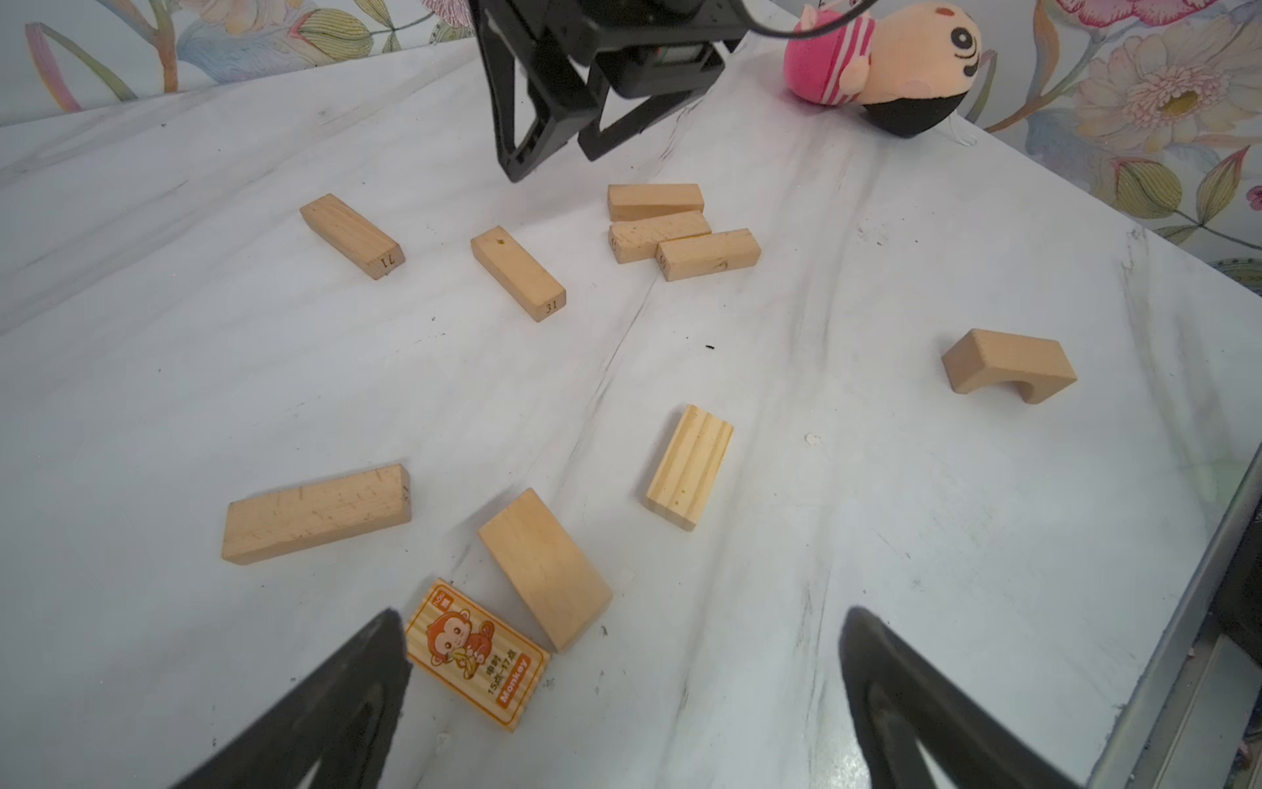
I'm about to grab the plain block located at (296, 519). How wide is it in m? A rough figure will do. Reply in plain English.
Maybe 0.03 m.
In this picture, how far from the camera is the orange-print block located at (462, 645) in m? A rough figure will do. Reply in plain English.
Maybe 0.19 m.
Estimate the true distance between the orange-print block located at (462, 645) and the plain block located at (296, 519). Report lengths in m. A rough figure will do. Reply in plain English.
Approximately 0.10 m.
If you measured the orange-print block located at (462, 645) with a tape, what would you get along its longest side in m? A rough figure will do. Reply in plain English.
I'd put the orange-print block located at (462, 645) at 0.06 m.
